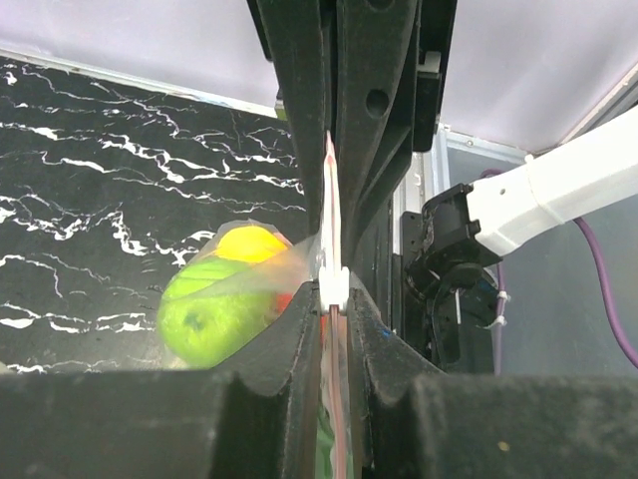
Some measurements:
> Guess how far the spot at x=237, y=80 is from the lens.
about 64.7 cm
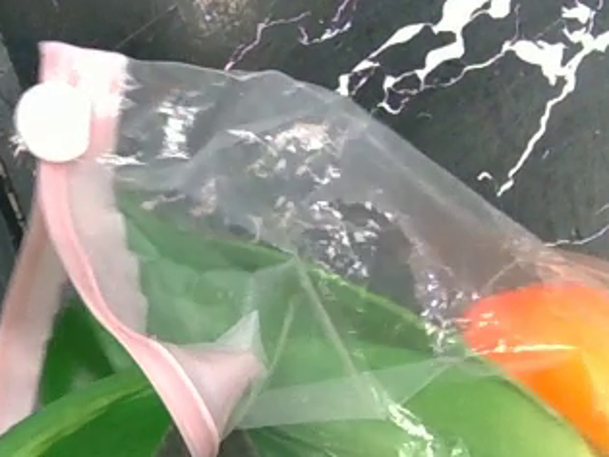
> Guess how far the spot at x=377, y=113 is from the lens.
about 31.6 cm
